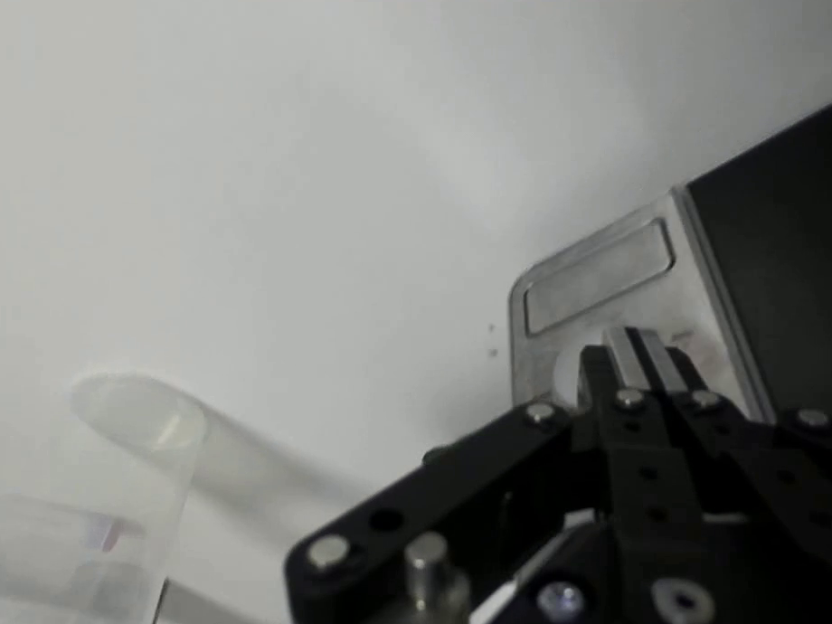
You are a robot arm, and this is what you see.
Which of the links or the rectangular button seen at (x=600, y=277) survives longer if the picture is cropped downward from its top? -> the links
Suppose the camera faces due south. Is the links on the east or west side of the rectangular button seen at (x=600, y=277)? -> east
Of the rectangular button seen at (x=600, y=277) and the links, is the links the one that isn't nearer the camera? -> no
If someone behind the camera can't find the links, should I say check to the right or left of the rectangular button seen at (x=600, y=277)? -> left
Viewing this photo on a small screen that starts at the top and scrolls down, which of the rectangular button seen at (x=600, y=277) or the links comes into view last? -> the links
